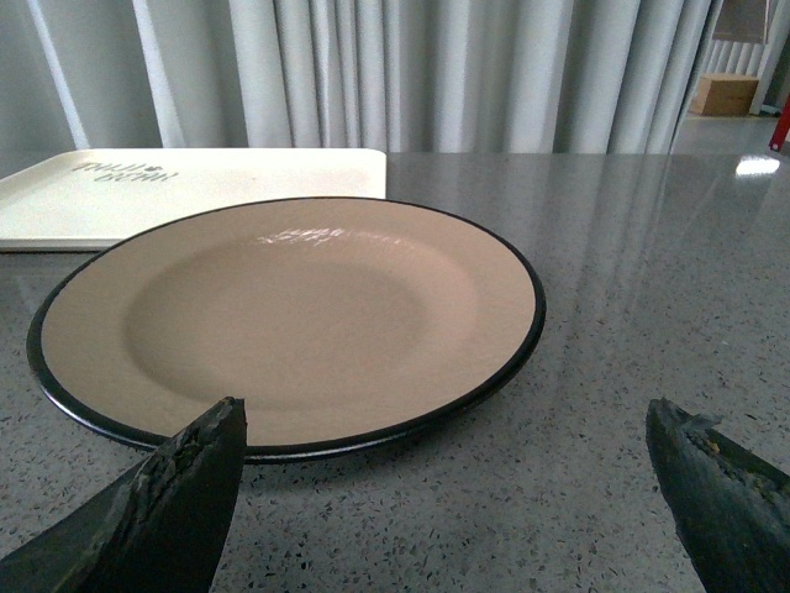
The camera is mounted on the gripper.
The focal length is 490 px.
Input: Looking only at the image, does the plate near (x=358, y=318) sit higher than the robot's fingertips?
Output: yes
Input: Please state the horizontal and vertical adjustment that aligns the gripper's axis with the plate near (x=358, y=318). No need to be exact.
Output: 3 cm to the left, 7 cm down
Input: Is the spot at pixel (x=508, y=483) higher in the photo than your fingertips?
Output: no
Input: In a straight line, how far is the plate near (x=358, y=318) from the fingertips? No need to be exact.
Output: approximately 17 cm
